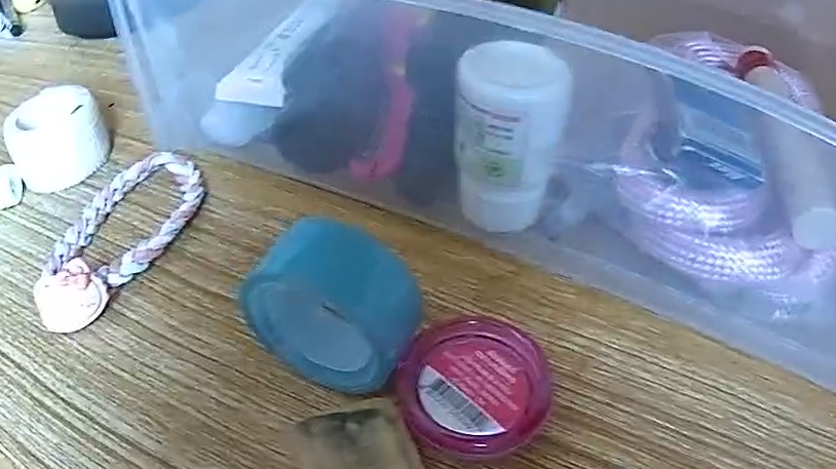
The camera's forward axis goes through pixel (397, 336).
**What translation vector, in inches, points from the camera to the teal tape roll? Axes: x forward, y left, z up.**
5.0, 0.5, 0.2

